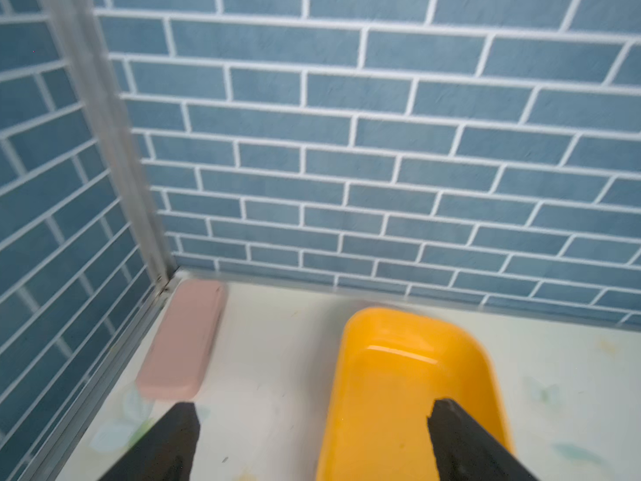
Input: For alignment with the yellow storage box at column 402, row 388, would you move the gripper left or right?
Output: Relative to my fingers, the yellow storage box at column 402, row 388 is on my right.
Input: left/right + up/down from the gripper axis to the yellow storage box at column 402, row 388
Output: In the end effector's frame, pointing the fingers straight at the yellow storage box at column 402, row 388 calls for a shift of 4.2 in to the right and 9.1 in down.
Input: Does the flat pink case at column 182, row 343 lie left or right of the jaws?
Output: The side of the gripper that the flat pink case at column 182, row 343 is on is the left.
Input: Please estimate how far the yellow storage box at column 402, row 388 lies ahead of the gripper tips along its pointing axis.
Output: Only counting the approach direction, the yellow storage box at column 402, row 388 is forward of the fingertip plane by 6.9 in.
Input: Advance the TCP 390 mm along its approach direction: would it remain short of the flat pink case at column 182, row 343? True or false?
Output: false
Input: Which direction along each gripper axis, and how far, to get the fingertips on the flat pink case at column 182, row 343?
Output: The TCP reaches the flat pink case at column 182, row 343 after a tool-frame translation of 6.5 in to the left, 7.6 in down and 8.2 in forward.
